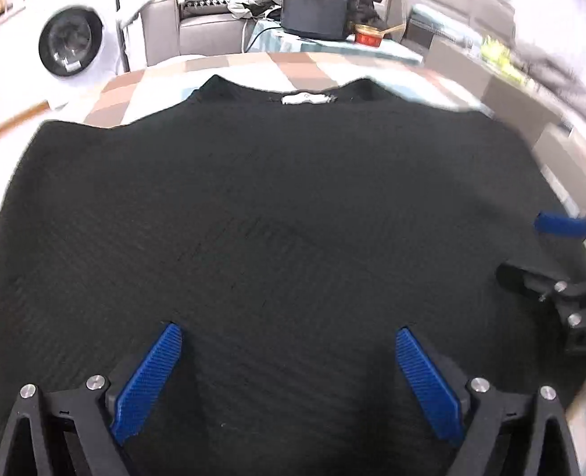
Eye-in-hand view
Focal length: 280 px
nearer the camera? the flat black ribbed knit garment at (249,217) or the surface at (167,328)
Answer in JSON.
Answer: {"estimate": "surface at (167,328)"}
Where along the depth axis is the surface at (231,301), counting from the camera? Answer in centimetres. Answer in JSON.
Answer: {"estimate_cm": 13.2}
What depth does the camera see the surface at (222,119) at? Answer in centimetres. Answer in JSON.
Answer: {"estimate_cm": 23.1}
